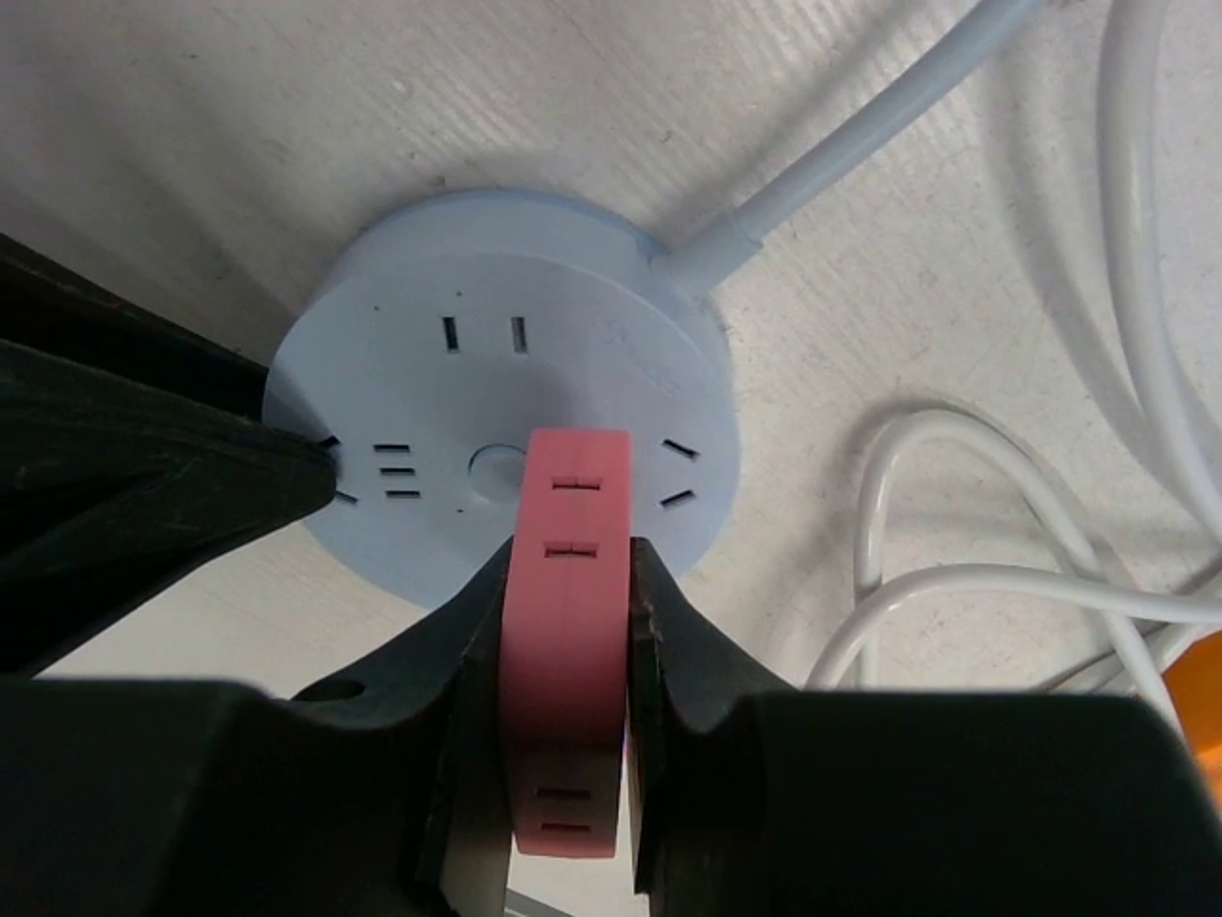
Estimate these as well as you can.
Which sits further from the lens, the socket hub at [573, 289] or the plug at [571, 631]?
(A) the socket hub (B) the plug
(A)
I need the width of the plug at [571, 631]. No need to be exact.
16 millimetres.
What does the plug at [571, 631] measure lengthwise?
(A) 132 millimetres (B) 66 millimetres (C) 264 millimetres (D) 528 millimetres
(B)
